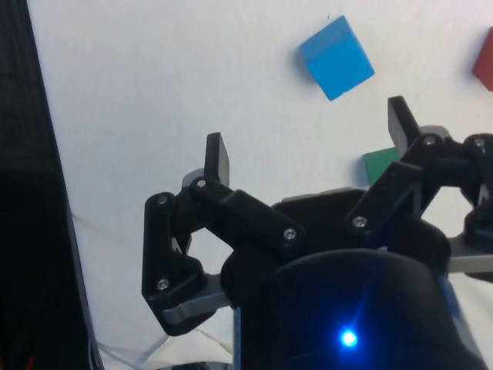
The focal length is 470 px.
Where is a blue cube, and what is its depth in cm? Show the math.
Position in the image: (337, 63)
Endpoints: (318, 31), (354, 86)
Size in pixels = sqrt((354 - 318)**2 + (86 - 31)**2) = 66 px
True size ~ 6.6 cm
Distance = focal length * true size / size in pixels = 470 * 6.6 / 66 = 47.0 cm
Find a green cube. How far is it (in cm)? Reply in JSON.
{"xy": [377, 161], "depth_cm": 54.5}
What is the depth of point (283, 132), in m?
0.545
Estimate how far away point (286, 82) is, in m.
0.506
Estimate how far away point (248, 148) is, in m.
0.558
